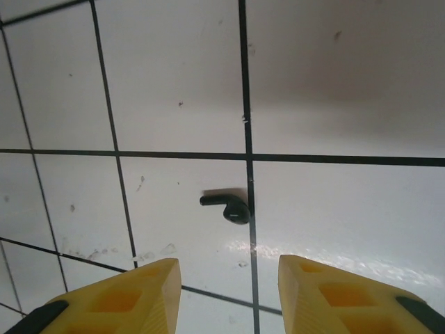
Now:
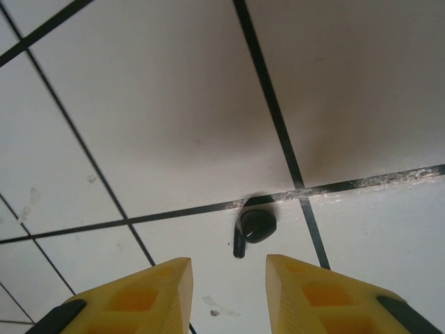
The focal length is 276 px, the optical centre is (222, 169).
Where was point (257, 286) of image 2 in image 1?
out of view
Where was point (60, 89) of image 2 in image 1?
[261, 197]
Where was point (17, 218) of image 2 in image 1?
[133, 256]
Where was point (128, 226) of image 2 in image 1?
[254, 310]
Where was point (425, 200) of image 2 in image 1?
out of view
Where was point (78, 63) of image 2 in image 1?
[293, 191]
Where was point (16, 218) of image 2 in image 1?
[132, 256]
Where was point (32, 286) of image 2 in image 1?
hidden
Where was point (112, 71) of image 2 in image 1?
[322, 209]
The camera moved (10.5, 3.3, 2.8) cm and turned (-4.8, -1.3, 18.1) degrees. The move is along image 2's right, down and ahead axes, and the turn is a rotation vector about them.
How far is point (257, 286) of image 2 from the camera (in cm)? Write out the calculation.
Same point in image 1: out of view, so can't triangulate
Depth by eye ≈ 14.6 cm
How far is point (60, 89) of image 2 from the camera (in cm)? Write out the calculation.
Same point in image 1: (261, 197)
Lens distortion: small
Without the rotation = (261, 197) rotated by (4.8, 1.3, -18.1) degrees = (270, 160)
Disparity in x = 270 − 60 = 210 px
Pixels from centre = 270 − 222 = 48 px
Depth = (focal length × move right − pixels from centre × move ahead) / disparity = (276 × 10.5 − 48 × 2.8) / 210 = (2898 − 134.4) / 210 = 2763.6 / 210 = 13.2 cm
